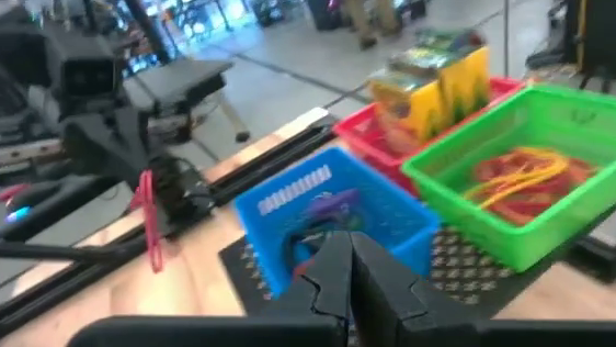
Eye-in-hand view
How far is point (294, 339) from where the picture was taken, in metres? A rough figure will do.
0.03 metres
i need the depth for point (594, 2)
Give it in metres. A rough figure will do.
1.79 metres
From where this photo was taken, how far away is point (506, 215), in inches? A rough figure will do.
10 inches
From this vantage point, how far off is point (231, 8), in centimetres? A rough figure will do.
571 centimetres
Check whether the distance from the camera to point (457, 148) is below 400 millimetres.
Yes
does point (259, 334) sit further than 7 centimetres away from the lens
No
